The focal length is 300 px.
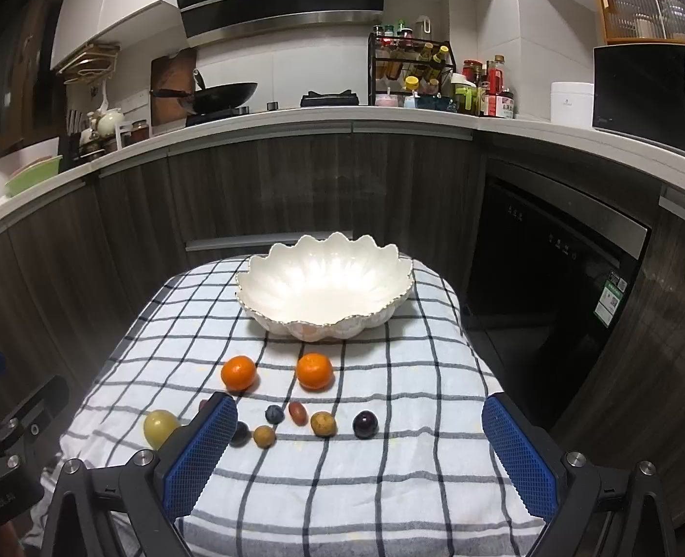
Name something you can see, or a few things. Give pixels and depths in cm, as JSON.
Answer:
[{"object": "white scalloped bowl", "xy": [324, 285], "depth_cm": 55.5}, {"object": "yellow-green round fruit", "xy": [160, 427], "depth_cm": 24.3}, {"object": "dishwasher", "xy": [550, 270], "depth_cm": 50.9}, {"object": "red grape", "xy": [298, 413], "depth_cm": 29.8}, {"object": "blueberry", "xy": [274, 414], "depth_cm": 29.7}]

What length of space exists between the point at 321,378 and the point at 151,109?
160.4 centimetres

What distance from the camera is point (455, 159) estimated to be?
2.657 feet

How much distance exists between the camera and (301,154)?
32.12 inches

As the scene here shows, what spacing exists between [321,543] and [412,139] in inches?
35.53

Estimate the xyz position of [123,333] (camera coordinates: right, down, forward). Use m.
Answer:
(-0.932, 0.208, 1.008)

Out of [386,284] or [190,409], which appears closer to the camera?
[190,409]

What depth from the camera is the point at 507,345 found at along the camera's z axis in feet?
2.303

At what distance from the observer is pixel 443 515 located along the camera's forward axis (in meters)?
0.190

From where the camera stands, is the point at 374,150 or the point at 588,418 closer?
the point at 588,418

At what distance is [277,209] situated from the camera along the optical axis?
90.0 centimetres

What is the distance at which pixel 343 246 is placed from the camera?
1.922 ft

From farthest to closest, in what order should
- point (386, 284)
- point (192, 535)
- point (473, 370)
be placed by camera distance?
point (386, 284) > point (473, 370) > point (192, 535)

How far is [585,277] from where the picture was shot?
398 millimetres

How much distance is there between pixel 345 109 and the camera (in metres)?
0.730

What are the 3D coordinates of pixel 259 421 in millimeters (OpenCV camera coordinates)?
(-97, 159, 302)

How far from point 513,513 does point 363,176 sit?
0.852 m

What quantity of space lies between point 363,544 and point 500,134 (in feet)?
2.892
